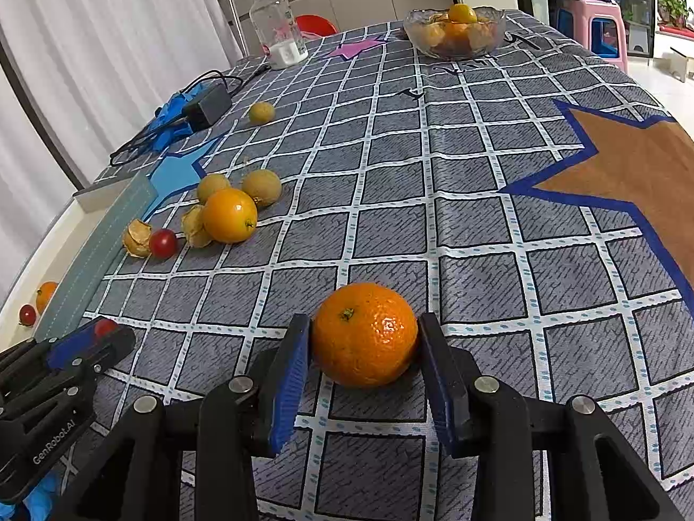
**To touch the small red tomato at pixel (x=162, y=242), would the camera have to travel farther than the orange at pixel (x=365, y=326) is from it?**
yes

**After rotating the frame by 180°, which direction from the small red tomato at pixel (x=162, y=242), right or left, would you look to find the orange at pixel (x=365, y=326)?**
left

**If I poke the left side of the orange at pixel (x=365, y=326), as seen in the image, does it move closer to the small red tomato at pixel (x=162, y=242)?**
no

**Pushing a blind up over this picture from the bottom, which disappears first: the bottle at pixel (x=271, y=15) or the yellow fruit at pixel (x=262, y=185)?**
the yellow fruit

